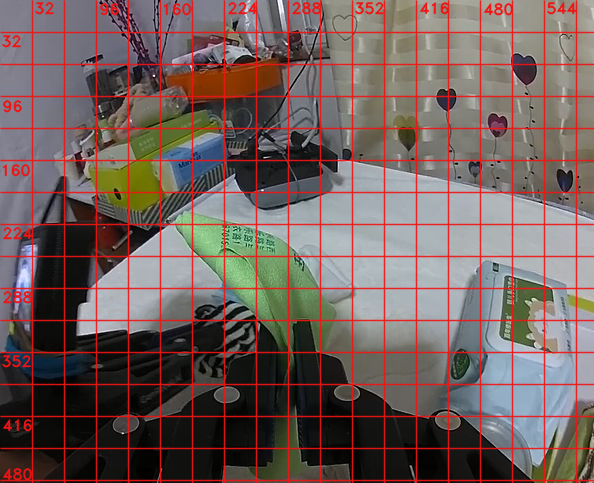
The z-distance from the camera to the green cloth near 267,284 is one hundred nineteen millimetres.
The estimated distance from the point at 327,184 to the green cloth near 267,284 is four hundred two millimetres.
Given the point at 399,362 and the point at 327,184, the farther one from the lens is the point at 327,184.
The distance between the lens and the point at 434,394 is two hundred nineteen millimetres.
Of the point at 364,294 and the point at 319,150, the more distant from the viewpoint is the point at 319,150.
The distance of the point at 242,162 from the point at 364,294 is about two hundred sixty-five millimetres.
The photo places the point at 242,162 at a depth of four hundred sixty-two millimetres.
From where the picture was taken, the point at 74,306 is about one hundred nineteen millimetres away.
